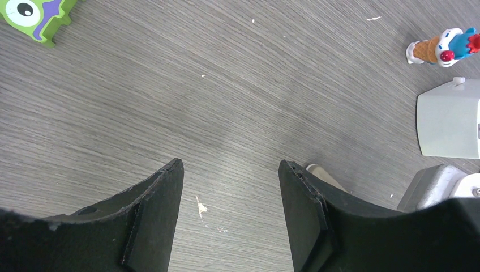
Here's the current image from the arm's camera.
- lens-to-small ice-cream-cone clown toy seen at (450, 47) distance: 26.7 centimetres
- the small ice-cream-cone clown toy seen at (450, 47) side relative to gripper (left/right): right
